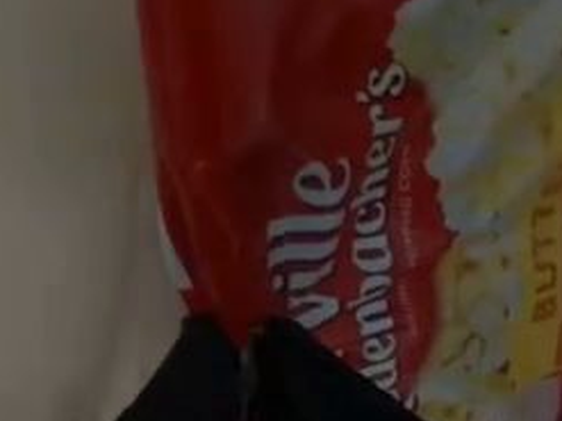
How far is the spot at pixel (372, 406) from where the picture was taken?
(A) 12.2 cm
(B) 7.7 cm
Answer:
(B)
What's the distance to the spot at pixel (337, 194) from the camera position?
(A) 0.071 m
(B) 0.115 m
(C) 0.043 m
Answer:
(B)
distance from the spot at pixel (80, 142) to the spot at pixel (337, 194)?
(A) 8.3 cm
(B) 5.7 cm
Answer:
(A)
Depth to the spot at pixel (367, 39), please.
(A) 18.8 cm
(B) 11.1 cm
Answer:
(B)
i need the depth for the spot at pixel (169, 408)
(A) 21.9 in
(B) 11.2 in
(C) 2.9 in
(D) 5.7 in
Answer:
(C)
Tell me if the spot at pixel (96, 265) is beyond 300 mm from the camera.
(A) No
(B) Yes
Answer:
(A)
